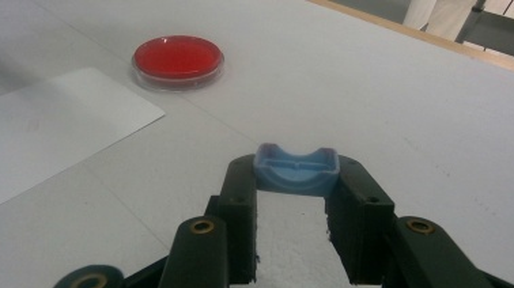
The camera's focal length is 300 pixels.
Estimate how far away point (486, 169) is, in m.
0.211
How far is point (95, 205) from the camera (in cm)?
16.3
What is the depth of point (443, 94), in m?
0.281
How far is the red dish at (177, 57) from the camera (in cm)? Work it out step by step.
Physical span ≈ 7.4 cm
Edge pixels: (133, 61), (222, 61)
Apparent span = 222 - 133 = 89 px
Distance = focal length × physical span / apparent span = 300 × 7.4 / 89 = 24.9 cm
